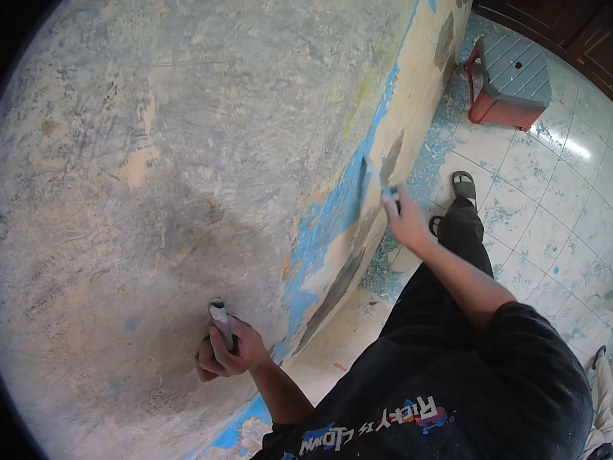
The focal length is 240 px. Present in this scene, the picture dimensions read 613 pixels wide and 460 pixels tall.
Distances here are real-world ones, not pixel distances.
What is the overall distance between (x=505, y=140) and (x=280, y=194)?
125.0 centimetres

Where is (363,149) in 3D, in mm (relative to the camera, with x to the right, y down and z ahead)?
(106, -156, 426)

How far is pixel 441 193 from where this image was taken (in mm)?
1109

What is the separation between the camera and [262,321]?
428mm

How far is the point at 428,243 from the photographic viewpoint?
1.249ft

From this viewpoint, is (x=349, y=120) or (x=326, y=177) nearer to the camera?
(x=349, y=120)

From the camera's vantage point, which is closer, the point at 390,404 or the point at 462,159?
the point at 390,404

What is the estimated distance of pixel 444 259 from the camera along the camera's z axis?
358 mm

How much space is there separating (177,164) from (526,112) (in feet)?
3.700

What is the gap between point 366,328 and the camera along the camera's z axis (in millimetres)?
1228

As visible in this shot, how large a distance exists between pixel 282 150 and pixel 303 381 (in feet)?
3.207

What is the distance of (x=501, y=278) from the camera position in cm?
100.0

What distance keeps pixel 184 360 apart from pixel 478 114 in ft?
4.336

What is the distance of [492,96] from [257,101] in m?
0.868

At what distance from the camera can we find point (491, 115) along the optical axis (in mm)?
689

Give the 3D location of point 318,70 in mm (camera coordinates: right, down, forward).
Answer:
(7, -171, 211)

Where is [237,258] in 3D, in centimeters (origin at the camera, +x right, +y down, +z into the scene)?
(-8.4, 3.4, 27.5)

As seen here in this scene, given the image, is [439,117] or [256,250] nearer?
[256,250]

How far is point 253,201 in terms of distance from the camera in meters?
0.250

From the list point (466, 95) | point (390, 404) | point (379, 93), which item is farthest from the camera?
point (466, 95)

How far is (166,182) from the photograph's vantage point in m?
0.147

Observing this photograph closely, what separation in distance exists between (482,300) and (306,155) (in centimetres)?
35.7

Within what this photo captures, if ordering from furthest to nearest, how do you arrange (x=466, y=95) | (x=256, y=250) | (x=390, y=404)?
1. (x=466, y=95)
2. (x=256, y=250)
3. (x=390, y=404)
